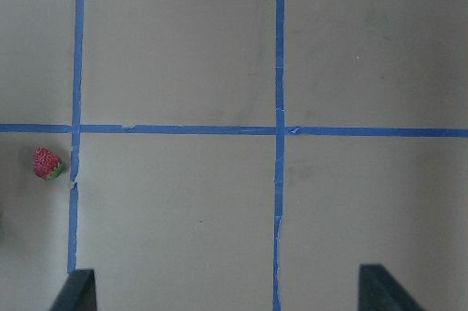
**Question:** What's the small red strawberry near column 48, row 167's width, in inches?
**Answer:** The small red strawberry near column 48, row 167: about 1.5in.

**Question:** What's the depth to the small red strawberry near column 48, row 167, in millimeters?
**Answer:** It's 487mm away.

